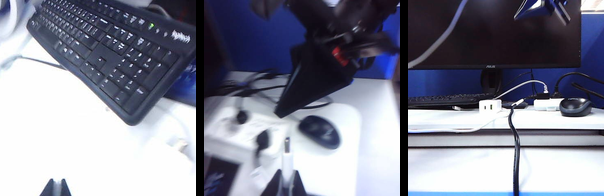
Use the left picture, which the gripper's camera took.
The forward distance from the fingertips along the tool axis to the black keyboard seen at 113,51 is 31 centimetres.
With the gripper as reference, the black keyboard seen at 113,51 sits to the right.
